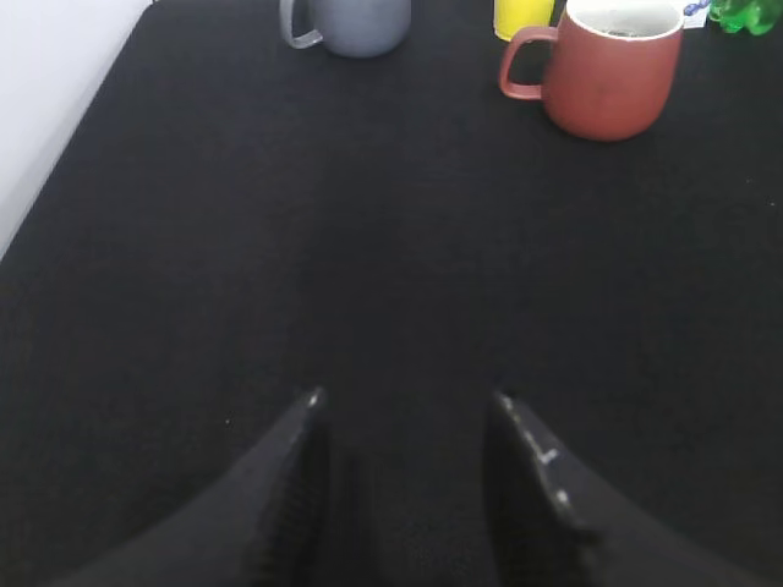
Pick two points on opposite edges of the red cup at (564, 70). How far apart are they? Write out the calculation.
Real span: about 11.7 cm
Endpoints: (500, 70), (674, 70)
Span in the image = 674 - 500 = 174 px
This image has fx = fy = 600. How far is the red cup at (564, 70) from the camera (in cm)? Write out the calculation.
Distance = focal length * real span / span in the image = 600 * 11.7 / 174 = 40.3 cm
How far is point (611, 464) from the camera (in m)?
0.281
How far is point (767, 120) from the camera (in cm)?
45.0
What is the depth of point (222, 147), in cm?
44.1
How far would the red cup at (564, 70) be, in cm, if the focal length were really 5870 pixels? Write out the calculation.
Distance = focal length * real span / span in the image = 5870 * 11.7 / 174 = 394.7 cm
